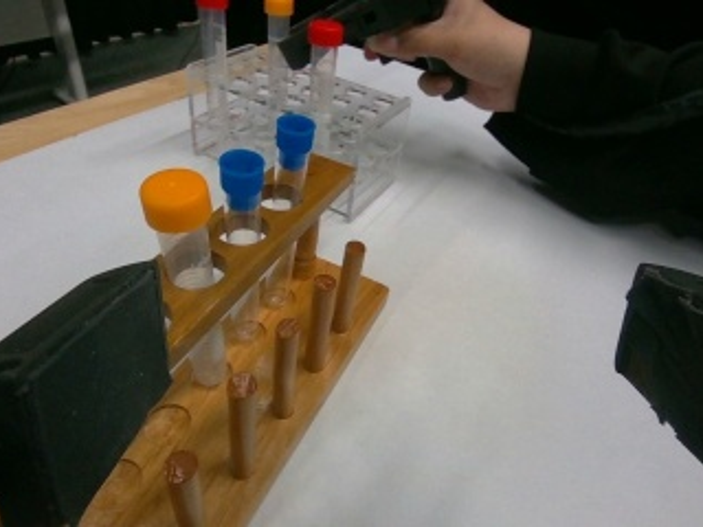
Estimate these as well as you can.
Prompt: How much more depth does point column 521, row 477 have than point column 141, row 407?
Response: 5.7 inches

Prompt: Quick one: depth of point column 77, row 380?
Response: 2.4 inches

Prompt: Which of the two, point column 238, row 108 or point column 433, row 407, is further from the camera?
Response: Point column 238, row 108

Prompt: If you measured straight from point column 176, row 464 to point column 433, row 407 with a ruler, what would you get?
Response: 5.7 inches

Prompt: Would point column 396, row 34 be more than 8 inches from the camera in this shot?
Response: Yes

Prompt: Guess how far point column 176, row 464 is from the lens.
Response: 5.3 inches

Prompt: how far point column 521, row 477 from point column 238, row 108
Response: 11.8 inches

